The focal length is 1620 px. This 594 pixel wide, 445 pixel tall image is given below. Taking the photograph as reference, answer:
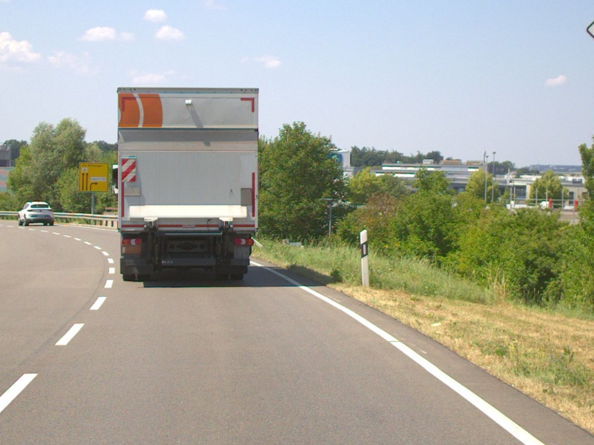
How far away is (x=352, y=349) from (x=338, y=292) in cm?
956

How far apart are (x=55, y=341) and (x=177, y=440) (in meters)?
7.20

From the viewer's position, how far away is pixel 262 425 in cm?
1079

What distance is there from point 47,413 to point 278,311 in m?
10.1

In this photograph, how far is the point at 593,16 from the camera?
13650 mm

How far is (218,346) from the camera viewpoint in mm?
16423

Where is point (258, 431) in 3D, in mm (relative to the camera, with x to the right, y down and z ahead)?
(-251, 1351, 10513)

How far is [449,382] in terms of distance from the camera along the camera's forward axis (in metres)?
13.2

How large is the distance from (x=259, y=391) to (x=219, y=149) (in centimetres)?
1610

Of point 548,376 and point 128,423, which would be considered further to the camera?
point 548,376

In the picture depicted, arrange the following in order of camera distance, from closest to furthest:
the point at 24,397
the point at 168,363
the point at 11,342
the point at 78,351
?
1. the point at 24,397
2. the point at 168,363
3. the point at 78,351
4. the point at 11,342

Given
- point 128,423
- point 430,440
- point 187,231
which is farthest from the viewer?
point 187,231

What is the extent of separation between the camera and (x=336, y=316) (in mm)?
20711

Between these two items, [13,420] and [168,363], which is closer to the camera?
[13,420]

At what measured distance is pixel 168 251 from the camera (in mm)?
28977

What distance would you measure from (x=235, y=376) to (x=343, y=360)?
1706 millimetres

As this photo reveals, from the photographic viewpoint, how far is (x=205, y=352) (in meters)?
15.8

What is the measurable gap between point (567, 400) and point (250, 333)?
20.8 feet

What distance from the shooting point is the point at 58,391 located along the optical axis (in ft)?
41.6

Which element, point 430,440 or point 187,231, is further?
point 187,231

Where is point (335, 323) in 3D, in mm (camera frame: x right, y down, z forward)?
(470, 1209, 19504)

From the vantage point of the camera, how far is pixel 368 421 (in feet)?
35.8

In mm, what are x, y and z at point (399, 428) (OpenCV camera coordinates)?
(675, 1345, 10655)
